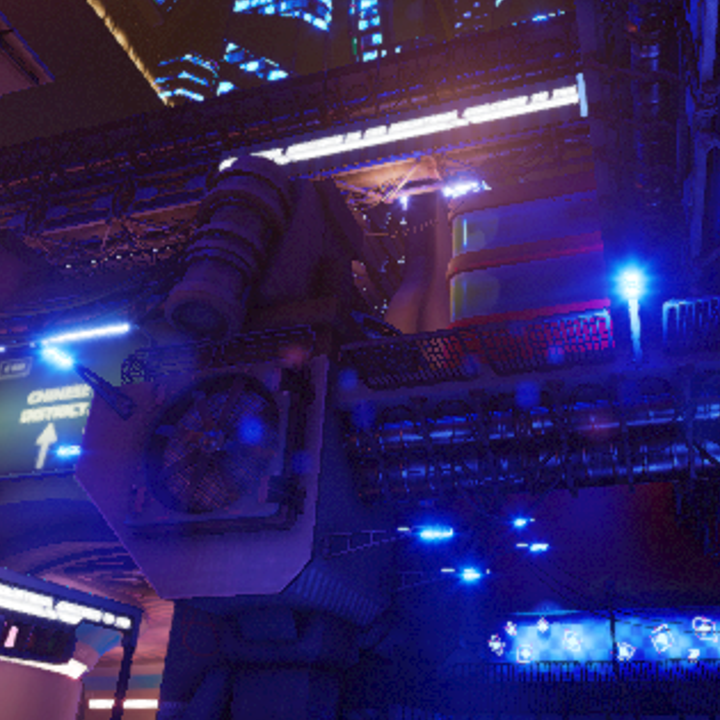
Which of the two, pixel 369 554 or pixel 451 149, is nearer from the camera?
pixel 369 554

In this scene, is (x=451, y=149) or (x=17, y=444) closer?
(x=17, y=444)

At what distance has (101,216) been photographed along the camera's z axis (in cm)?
5876

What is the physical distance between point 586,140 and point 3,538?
1532 inches

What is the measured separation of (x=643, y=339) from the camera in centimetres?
2657

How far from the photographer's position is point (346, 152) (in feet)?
168

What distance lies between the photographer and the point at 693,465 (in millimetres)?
17449

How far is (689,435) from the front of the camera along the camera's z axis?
17.3 meters

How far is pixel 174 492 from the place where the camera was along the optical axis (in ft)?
61.5

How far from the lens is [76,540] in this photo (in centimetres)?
2935

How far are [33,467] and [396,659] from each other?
48.6 feet

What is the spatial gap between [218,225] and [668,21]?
55.0 ft

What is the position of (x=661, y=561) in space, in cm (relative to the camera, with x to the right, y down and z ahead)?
(1435, 953, 3311)

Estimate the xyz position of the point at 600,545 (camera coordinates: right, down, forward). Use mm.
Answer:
(11805, 9060, 34460)

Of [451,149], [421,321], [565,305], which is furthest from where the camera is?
[421,321]

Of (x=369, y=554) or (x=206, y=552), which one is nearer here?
(x=206, y=552)

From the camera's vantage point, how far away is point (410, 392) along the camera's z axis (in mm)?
18764

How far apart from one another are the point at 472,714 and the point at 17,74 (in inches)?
982

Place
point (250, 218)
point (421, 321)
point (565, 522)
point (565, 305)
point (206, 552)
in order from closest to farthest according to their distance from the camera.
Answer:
point (206, 552)
point (250, 218)
point (565, 522)
point (565, 305)
point (421, 321)

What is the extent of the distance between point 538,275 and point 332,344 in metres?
21.2

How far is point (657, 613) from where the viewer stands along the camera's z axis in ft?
103

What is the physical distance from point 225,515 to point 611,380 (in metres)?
9.73

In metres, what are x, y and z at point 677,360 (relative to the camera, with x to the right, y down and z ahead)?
(7.50, 0.01, 16.56)
